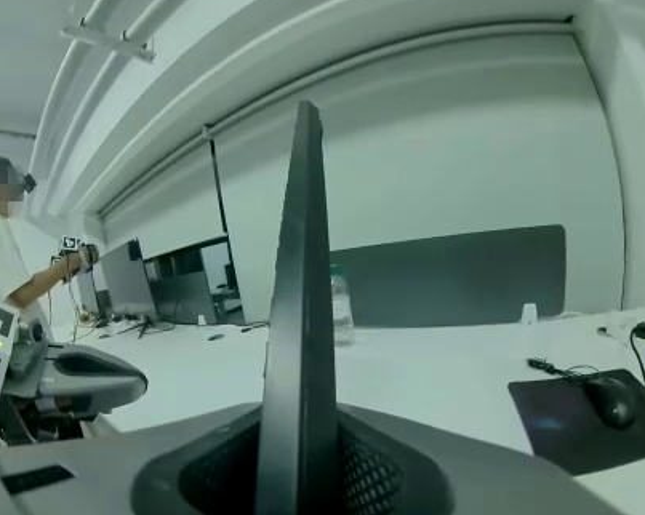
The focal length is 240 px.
> Between point 199,275 and point 412,115, what's closest to the camera?
Point 412,115
> Is the separation between point 236,227 and the camera under 300 centimetres? (yes/no)
Yes
> Tell me the distance between the camera and point 124,274. Measure in cm. Round it. Say it as you would aloud.
One hundred two centimetres
> Out of point 152,323 and point 429,322, which one is the farther away?
Point 152,323
> Give the depth of point 208,131 relative to the camera. Measure in cm. Round it. Say it as you would aloud.
One hundred eighteen centimetres
